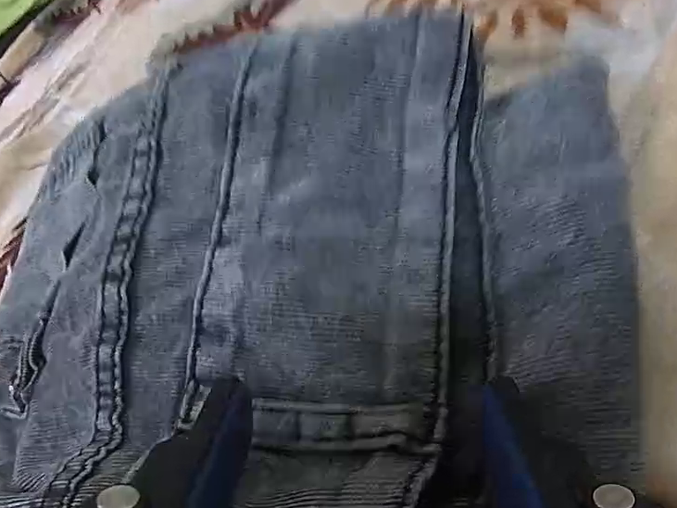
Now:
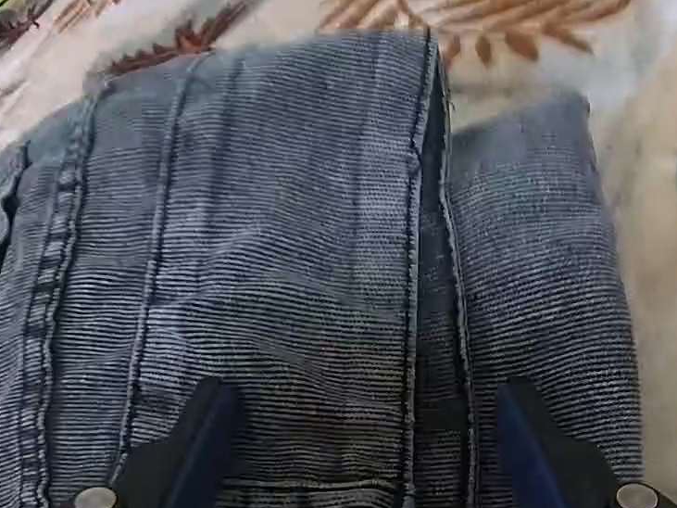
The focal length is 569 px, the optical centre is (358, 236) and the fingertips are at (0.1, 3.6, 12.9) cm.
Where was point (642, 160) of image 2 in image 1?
[658, 119]
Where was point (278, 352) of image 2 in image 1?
[326, 288]
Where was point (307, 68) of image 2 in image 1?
[357, 44]
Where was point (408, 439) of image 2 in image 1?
[442, 366]
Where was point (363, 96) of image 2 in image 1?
[406, 68]
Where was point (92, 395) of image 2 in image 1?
[162, 330]
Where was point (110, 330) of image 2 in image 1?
[180, 272]
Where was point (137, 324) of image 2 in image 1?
[203, 266]
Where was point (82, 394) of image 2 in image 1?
[154, 329]
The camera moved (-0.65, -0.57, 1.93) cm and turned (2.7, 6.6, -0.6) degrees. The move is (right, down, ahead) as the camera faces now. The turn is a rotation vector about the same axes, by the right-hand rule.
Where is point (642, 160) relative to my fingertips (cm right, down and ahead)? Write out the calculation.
Match in image 1: (658, 119)
Lens distortion: too large to triangulate
Estimated depth ≈ 14.0 cm
Right of the camera ≈ 7.7 cm
Down from the camera ≈ -2.1 cm
Offset = (right, down, depth) − fingertips = (7.7, -2.1, 14.0) − (0.1, 3.6, 12.9) = (7.6, -5.7, 1.1) cm
Between the fingers? no
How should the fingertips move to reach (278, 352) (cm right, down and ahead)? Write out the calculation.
Match in image 1: (326, 288)
Lens distortion: small
Without the rotation = (326, 288) rotated by (-2.7, -6.6, 0.6) degrees = (258, 315)
Shift in y = 315 − 352 = -37 px
Pixels from centre = 315 − 236 = 79 px
Depth = (focal length × move down − pixels from centre × move ahead) ÷ shift = (569 × (-0.57) − 79 × 1.93) ÷ (-37) = (-324.33 − 152.47) ÷ (-37) = -476.8 ÷ (-37) = 12.9 cm
Right of the camera = (x − centre x) × depth ÷ focal length = (278 − 358) × 12.9 ÷ 569 = -1.8 cm
Down from the camera = (y − centre y) × depth ÷ focal length = (352 − 236) × 12.9 ÷ 569 = 2.6 cm
Offset = (right, down, depth) − fingertips = (-1.8, 2.6, 12.9) − (0.1, 3.6, 12.9) = (-1.9, -1.0, 0.0) cm
Between the fingers? yes
